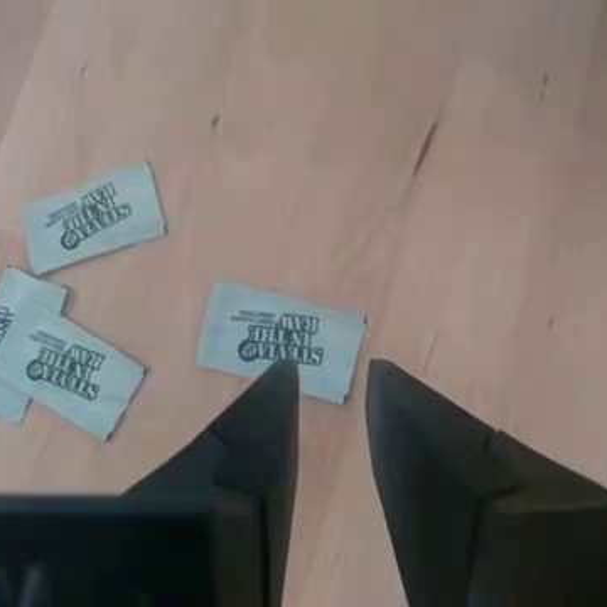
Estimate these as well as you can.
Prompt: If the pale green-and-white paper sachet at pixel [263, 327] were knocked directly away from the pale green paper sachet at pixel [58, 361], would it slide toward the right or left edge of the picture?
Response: Right

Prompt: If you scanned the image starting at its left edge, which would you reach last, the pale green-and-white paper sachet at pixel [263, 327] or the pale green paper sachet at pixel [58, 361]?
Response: The pale green-and-white paper sachet

